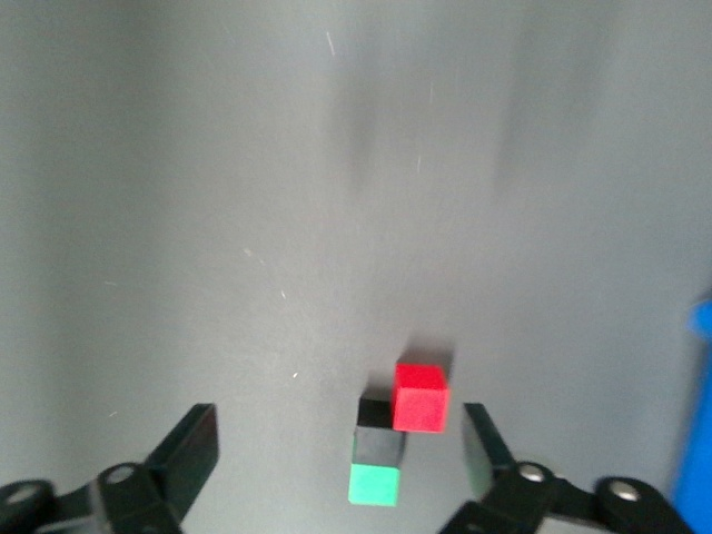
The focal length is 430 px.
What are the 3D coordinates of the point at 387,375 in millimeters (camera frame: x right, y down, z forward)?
(22, 81, 326)

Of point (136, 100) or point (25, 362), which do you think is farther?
point (25, 362)

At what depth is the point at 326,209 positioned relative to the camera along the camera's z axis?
294 mm

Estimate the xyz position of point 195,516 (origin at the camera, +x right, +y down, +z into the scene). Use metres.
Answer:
(-0.142, 0.215, 0.369)

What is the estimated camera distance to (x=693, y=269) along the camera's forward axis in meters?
0.298

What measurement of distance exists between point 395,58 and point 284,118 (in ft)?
0.261

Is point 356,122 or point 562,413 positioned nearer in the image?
point 356,122

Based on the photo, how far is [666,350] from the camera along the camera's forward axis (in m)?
0.314

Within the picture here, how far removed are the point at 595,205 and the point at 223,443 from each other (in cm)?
33.1

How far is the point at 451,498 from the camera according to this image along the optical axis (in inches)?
14.02

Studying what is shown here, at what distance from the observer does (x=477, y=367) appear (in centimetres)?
32.3

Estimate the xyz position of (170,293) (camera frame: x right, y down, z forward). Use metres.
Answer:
(-0.137, 0.018, 0.312)

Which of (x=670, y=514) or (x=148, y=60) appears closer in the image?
(x=670, y=514)

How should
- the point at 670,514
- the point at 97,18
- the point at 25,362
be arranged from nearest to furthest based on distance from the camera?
the point at 670,514, the point at 97,18, the point at 25,362

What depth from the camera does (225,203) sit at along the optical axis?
0.294 meters

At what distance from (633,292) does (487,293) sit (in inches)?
4.07

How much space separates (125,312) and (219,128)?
0.502ft

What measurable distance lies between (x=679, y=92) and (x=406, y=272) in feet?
0.673

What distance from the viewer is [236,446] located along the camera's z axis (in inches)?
13.65

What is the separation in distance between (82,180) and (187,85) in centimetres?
9.9

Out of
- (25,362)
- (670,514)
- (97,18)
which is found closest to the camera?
(670,514)

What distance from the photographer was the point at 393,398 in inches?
12.56

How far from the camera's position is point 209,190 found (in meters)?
0.292
